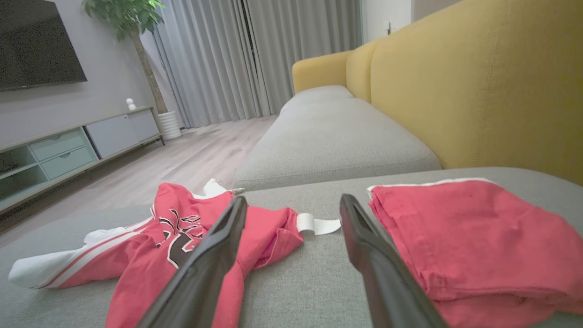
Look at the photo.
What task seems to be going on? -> Folding clothes
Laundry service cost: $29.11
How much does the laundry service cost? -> The laundry service costs $29.11.
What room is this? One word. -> Lounge
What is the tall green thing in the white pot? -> It is a potted plant with a tall trunk.
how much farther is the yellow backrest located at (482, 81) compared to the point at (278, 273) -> 23.6 centimetres.
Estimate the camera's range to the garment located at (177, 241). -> 25.4 centimetres.
